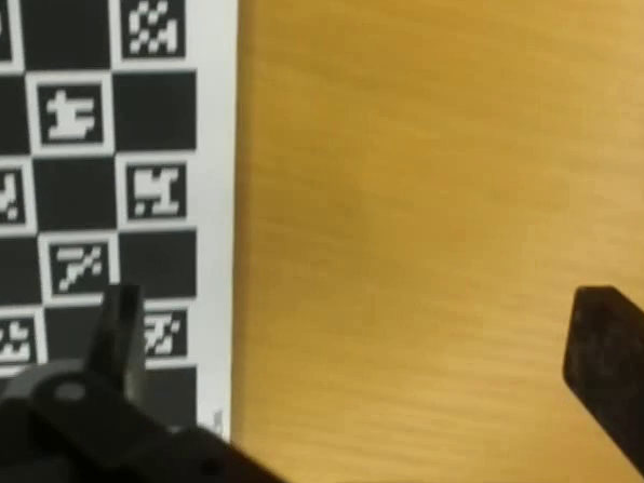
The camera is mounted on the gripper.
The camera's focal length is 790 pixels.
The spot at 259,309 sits 0.218 meters from the camera.
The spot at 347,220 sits 0.211 meters from the camera.
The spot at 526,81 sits 0.204 meters from the camera.
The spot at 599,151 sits 0.214 meters from the camera.
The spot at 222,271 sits 0.206 meters from the camera.
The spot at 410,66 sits 0.197 meters from the camera.
